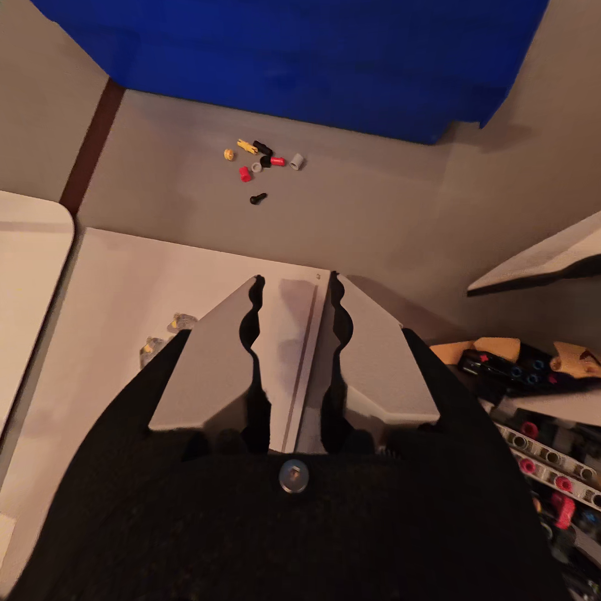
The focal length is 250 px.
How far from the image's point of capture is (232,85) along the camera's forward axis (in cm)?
17.7

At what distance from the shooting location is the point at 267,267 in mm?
177

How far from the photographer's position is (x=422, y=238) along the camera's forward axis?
0.169 metres

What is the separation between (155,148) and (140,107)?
0.141 feet

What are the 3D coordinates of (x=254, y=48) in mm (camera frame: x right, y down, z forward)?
(-26, -143, 143)

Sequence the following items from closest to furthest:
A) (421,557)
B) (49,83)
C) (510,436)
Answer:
(421,557) < (510,436) < (49,83)

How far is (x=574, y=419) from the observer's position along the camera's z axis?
86 millimetres

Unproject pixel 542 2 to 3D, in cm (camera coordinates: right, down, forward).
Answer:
(8.8, -10.8, 9.1)

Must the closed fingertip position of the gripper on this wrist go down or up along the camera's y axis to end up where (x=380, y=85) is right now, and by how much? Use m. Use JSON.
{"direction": "up", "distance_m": 0.108}

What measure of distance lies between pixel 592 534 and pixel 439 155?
0.224 metres

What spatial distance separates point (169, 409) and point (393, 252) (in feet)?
0.506

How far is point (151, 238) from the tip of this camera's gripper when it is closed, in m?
0.125

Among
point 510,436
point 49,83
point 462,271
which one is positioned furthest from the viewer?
point 49,83

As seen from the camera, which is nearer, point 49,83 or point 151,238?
point 151,238

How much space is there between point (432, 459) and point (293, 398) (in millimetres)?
115

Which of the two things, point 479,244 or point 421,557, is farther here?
point 479,244

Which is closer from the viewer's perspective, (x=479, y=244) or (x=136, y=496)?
(x=136, y=496)

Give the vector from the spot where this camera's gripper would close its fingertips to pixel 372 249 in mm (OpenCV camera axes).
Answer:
(49, -20, 19)

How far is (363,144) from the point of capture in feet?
0.603

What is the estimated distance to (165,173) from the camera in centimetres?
19.9

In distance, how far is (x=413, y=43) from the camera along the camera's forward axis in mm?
117

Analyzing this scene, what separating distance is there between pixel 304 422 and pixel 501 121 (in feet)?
0.797

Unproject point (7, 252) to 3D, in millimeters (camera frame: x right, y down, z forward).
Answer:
(-235, -38, 202)

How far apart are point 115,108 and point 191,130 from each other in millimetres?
75

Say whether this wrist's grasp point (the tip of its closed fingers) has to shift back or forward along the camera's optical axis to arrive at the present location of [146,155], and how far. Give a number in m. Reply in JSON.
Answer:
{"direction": "forward", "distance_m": 0.051}

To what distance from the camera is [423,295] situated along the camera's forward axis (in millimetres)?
163

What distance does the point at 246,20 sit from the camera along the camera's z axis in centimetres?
13.0
